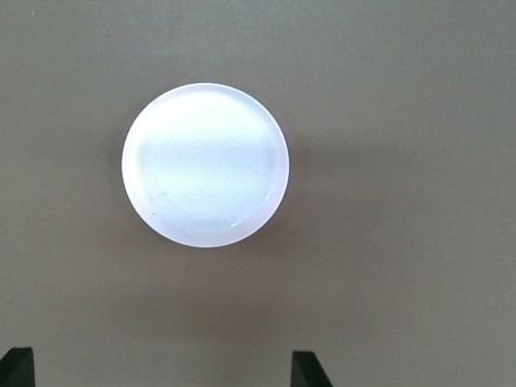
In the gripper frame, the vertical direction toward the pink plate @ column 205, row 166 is up.
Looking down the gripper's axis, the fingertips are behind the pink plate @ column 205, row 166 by 34.1 cm.
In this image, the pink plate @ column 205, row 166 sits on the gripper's right.
